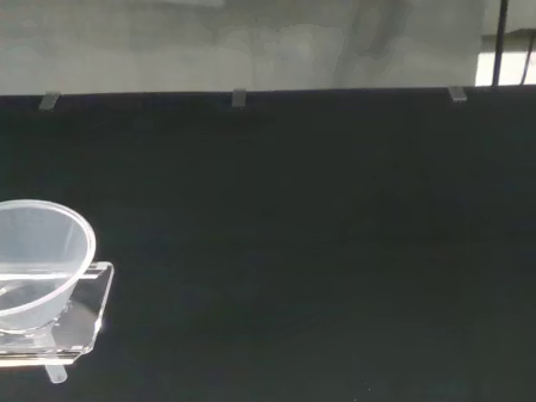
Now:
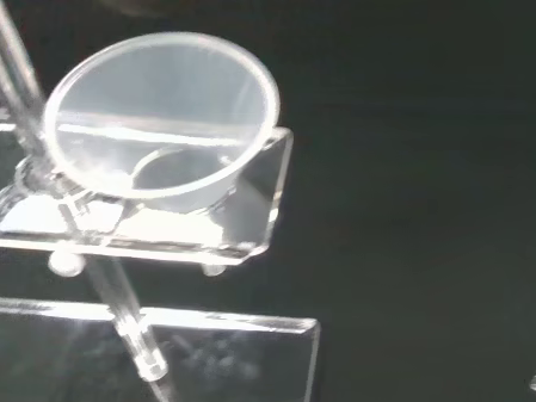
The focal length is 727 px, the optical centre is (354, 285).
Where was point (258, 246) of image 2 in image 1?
[86, 346]
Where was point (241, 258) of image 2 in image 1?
[74, 357]
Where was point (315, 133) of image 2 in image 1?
[152, 268]
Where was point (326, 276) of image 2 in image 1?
[165, 383]
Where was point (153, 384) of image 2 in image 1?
out of view
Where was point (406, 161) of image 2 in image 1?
[230, 284]
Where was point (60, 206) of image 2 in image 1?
out of view
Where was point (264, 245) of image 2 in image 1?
[91, 345]
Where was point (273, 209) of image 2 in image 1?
[98, 319]
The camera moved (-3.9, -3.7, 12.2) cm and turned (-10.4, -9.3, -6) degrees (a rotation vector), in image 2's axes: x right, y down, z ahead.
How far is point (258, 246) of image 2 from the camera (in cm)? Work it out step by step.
Match in image 1: (86, 346)
Lens distortion: small
With the camera's turn undone = (86, 346) rotated by (10.4, 9.3, 6) degrees = (215, 193)
Disparity in y = 193 - 246 = -53 px
Pixels from centre = 193 - 285 = -92 px
Depth = (focal length × move down - pixels from centre × move ahead) / disparity = (727 × (-3.7) - (-92) × 12.2) / (-53) = (-2689.9 - (-1122.4)) / (-53) = -1567.5 / (-53) = 29.6 cm
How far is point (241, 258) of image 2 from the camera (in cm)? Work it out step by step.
Match in image 1: (74, 357)
Lens distortion: small
With the camera's turn undone = (74, 357) rotated by (10.4, 9.3, 6) degrees = (203, 202)
Disparity in y = 202 - 258 = -56 px
Pixels from centre = 202 - 285 = -83 px
Depth = (focal length × move down - pixels from centre × move ahead) / disparity = (727 × (-3.7) - (-83) × 12.2) / (-56) = (-2689.9 - (-1012.6)) / (-56) = -1677.3 / (-56) = 30.0 cm
